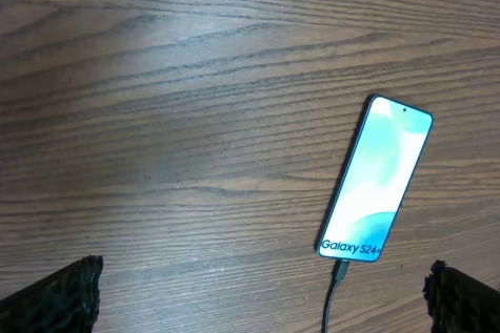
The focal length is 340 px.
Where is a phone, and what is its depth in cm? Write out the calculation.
Position in the image: (394, 124)
Endpoints: (345, 259), (402, 104)
Apparent size = sqrt((402 - 345)**2 + (259 - 104)**2) = 165 px
Real size ~ 15.5 cm
Distance from the camera = focal length * real size / apparent size = 340 * 15.5 / 165 = 31.9 cm
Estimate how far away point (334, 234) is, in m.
0.320
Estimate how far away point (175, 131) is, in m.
0.252
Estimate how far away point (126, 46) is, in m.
0.225
